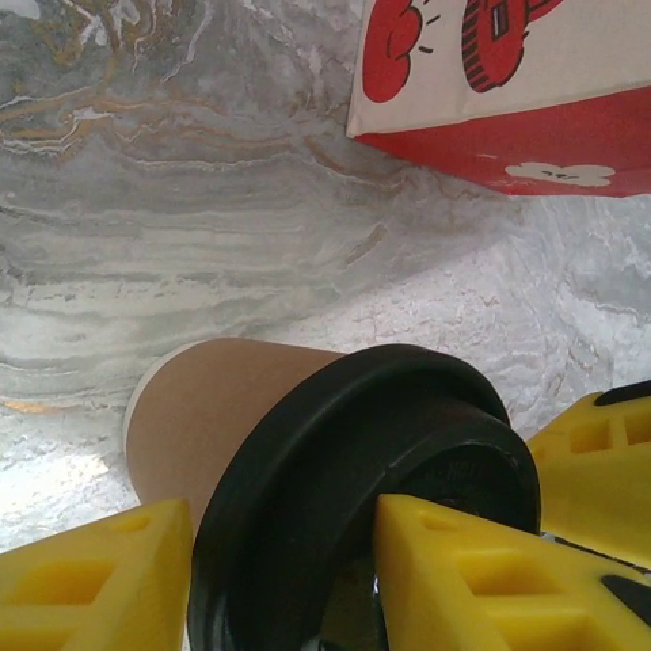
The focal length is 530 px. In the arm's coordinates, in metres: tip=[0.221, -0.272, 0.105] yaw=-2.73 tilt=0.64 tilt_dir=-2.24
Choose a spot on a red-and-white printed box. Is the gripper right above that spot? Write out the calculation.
Red-and-white printed box: at (511, 95)
Going straight down, the gripper lands at: (280, 526)
Error right in the picture ~ 0.093 m
Error up in the picture ~ 0.089 m
Picture right, in the arm's axes = (cos(yaw), sin(yaw)) = (cos(-2.73), sin(-2.73)) = (-0.916, -0.400)
Picture up, in the arm's axes = (-sin(yaw), cos(yaw)) = (0.400, -0.916)
Move = error right * picture right + error up * picture up = 0.093 * (-0.916, -0.400) + 0.089 * (0.400, -0.916) = (-0.050, -0.119) m
New position = tip + move = (0.221, -0.272) + (-0.050, -0.119) = (0.171, -0.391) m
Length of the move = sqrt((-0.050)**2 + (-0.119)**2) = 0.129 m
Lined up (within 0.02 m)? 0.129 >= 0.02, so no
